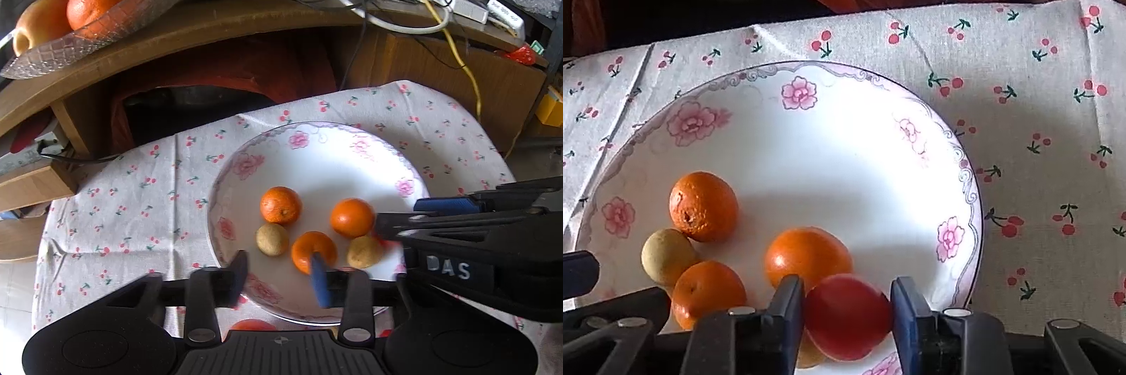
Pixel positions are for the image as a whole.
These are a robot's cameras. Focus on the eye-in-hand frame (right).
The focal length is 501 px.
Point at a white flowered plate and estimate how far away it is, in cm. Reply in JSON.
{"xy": [814, 162], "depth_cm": 24.9}
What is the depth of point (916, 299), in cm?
12.2
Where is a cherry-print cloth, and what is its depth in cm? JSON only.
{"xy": [1110, 177], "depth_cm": 22.2}
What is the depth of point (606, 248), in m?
0.222
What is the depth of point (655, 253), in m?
0.211
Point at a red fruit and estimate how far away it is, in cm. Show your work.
Pixel: (847, 317)
Edges: (818, 283), (874, 349)
Apparent size = √((874 - 818)² + (349 - 283)²) = 87 px
Real size ≈ 2.4 cm
Depth = focal length · real size / apparent size = 501 · 2.4 / 87 = 13.8 cm
